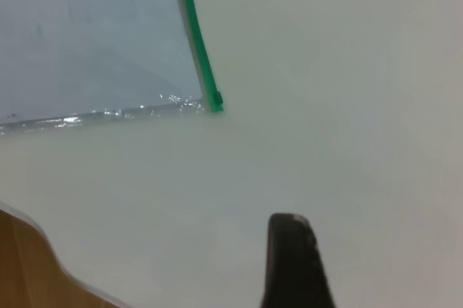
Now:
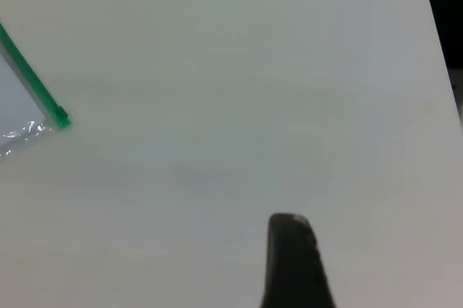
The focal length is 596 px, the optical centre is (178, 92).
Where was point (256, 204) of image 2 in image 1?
[370, 258]
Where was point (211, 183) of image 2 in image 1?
[333, 220]
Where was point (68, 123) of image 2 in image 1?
[220, 109]
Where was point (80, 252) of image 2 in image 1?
[190, 228]
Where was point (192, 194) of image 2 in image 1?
[311, 222]
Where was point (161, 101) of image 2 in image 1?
[313, 124]
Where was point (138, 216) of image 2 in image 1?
[253, 219]
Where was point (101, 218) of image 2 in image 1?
[220, 206]
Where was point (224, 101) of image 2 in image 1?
[374, 149]
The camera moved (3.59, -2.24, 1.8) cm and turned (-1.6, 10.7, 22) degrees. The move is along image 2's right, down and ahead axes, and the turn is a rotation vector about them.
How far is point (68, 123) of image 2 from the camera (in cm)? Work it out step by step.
Match in image 1: (220, 109)
Lens distortion: small
With the camera's turn undone = (220, 109) rotated by (1.6, -10.7, -22) degrees = (111, 97)
Shift in x = 111 - 68 = 43 px
Pixels from centre = 111 - 178 = -67 px
Depth = (focal length × move right - pixels from centre × move ahead) / shift = (596 × 3.59 - (-67) × 1.8) / 43 = (2139.64 - (-120.6)) / 43 = 2260.24 / 43 = 52.6 cm
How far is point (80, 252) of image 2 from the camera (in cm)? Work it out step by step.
Match in image 1: (190, 228)
Lens distortion: small
With the camera's turn undone = (190, 228) rotated by (1.6, -10.7, -22) degrees = (128, 218)
Shift in x = 128 - 80 = 48 px
Pixels from centre = 128 - 178 = -50 px
Depth = (focal length × move right - pixels from centre × move ahead) / shift = (596 × 3.59 - (-50) × 1.8) / 48 = (2139.64 - (-90)) / 48 = 2229.64 / 48 = 46.5 cm
